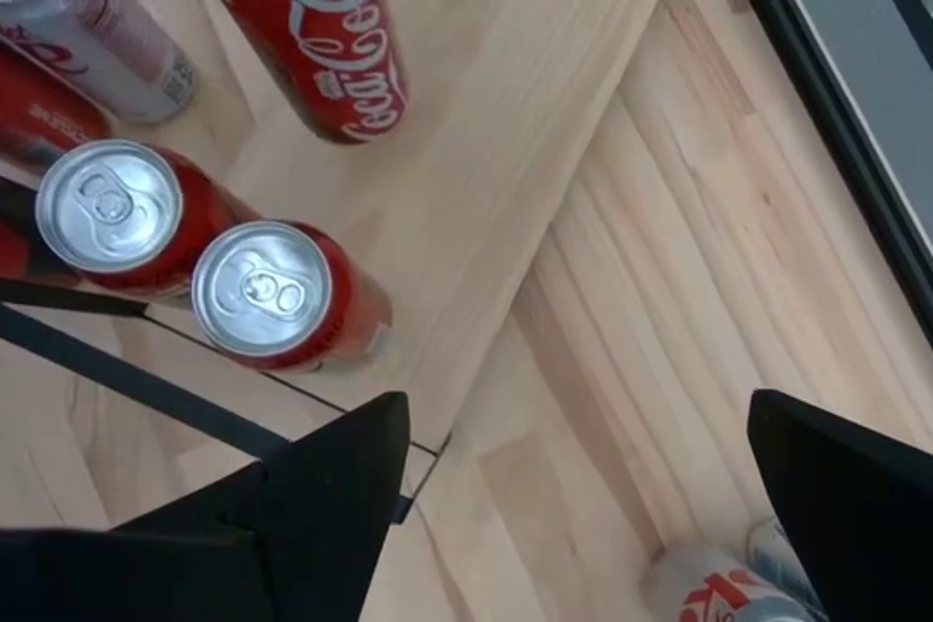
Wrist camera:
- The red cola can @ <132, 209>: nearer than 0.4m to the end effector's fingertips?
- Yes.
